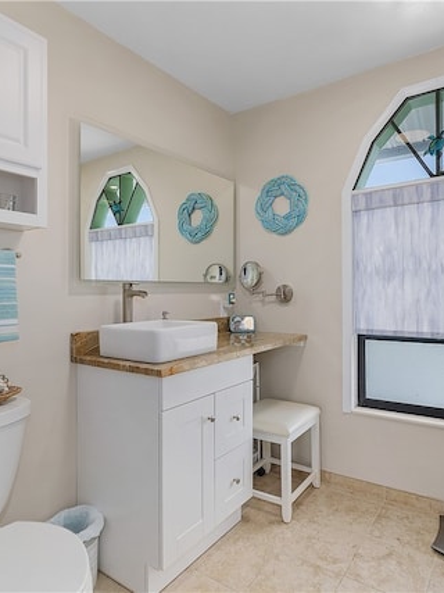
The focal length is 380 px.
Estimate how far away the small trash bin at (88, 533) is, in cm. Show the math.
Edge pixels: (48, 519), (95, 583)
Actual span ≈ 35.6 cm
Span in pixels = sqrt((95 - 48)^2 + (583 - 519)^2) = 79 px
Depth = focal length * actual span / span in pixels = 380 * 35.6 / 79 = 171.2 cm
